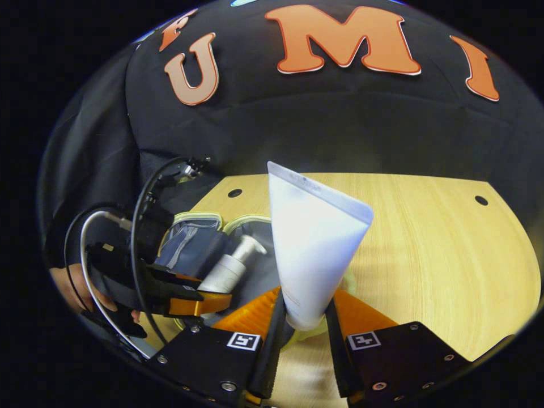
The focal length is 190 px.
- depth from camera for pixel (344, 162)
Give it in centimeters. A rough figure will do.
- The camera is 50 cm from pixel (344, 162).
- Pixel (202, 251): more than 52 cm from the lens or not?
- no
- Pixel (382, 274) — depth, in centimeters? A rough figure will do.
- The depth is 26 cm.
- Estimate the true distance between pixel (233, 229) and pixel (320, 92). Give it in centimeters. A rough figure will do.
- 42 cm or so.
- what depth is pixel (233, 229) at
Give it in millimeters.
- 377 mm from the camera.
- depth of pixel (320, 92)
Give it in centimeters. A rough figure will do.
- 36 cm from the camera.
